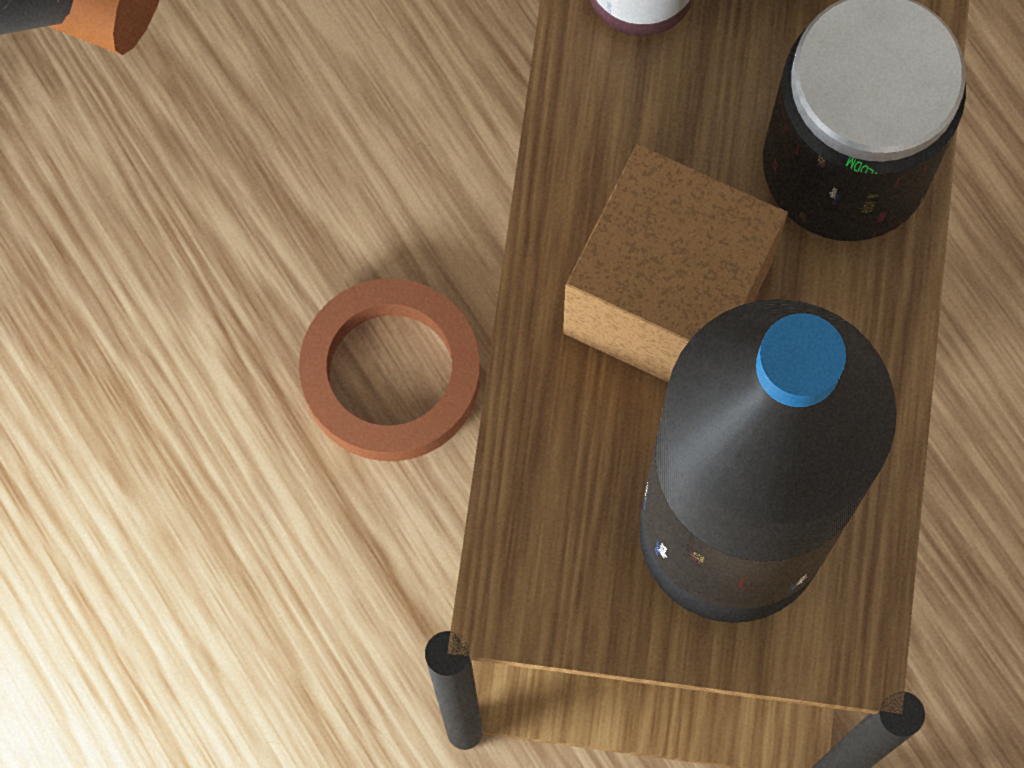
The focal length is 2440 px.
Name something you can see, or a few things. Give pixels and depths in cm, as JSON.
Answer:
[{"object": "bottle", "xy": [762, 456], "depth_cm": 89.3}]

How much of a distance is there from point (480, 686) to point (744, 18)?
0.440 m

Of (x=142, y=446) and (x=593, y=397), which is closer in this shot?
(x=593, y=397)

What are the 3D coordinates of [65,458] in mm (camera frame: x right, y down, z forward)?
(-272, 45, 1485)

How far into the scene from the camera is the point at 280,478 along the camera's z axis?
1481 millimetres

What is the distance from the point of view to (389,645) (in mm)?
1454

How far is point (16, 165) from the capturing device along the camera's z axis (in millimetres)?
1533

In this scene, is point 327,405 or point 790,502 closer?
point 790,502

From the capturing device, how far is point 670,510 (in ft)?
3.286

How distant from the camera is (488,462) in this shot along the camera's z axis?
1164 millimetres

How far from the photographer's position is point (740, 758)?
56.03 inches

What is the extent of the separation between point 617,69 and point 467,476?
34.9 cm

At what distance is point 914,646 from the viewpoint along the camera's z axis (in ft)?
4.762

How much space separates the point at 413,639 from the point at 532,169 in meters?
0.368

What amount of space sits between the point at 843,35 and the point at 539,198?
0.185 m

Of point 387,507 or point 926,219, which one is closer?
point 926,219

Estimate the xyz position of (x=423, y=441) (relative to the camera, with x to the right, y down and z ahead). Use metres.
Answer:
(-0.053, 0.034, 1.461)

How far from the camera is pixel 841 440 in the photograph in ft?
2.932
